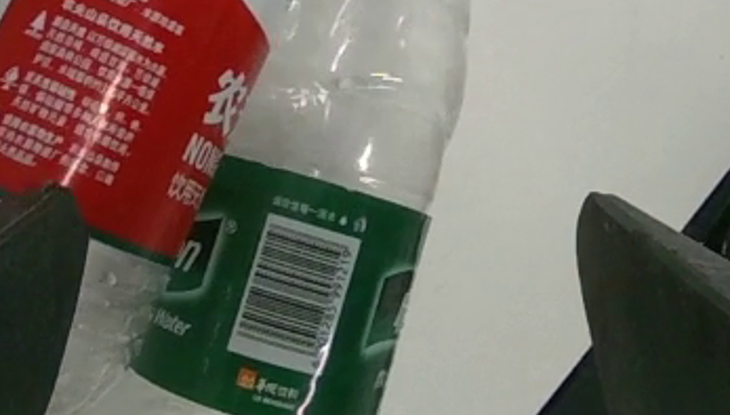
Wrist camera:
Distance (the green-label bottle at (303, 295), the red-label bottle at (125, 32)) - 0.07 m.
the green-label bottle at (303, 295) camera depth - 0.21 m.
range to the red-label bottle at (125, 32) - 0.17 m.
range the surface at (167, 49) to the surface at (587, 272) - 0.09 m.
depth to the surface at (587, 272) - 0.14 m.
which farther the surface at (224, 258) vs the surface at (167, 49) - The surface at (224, 258).
the surface at (663, 211) depth value - 0.40 m.
additional distance the surface at (638, 100) beyond the surface at (114, 369) - 0.18 m.
